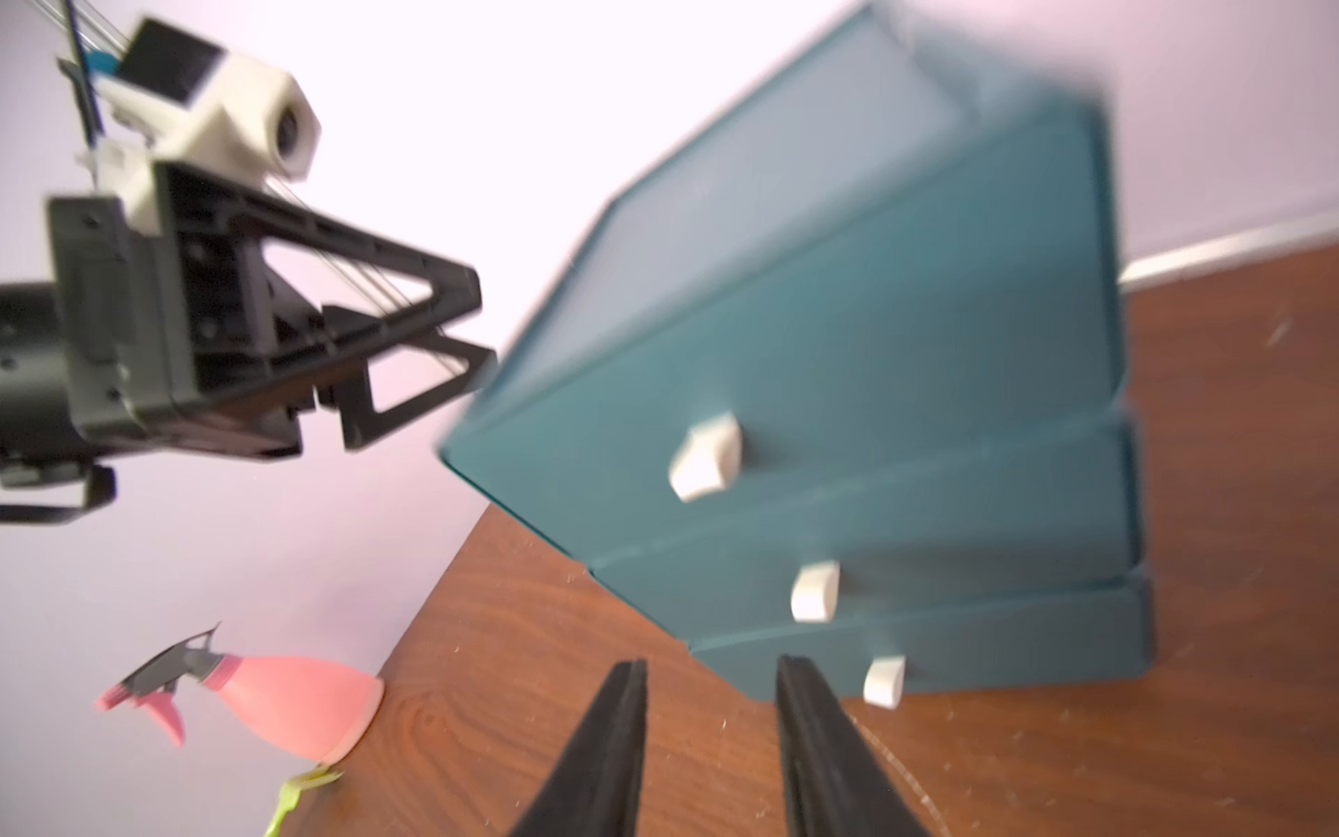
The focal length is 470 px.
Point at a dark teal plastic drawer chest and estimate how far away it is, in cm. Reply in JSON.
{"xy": [848, 277], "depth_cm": 10.1}
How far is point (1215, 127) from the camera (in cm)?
26.2
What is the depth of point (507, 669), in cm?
44.8
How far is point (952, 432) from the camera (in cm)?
12.3
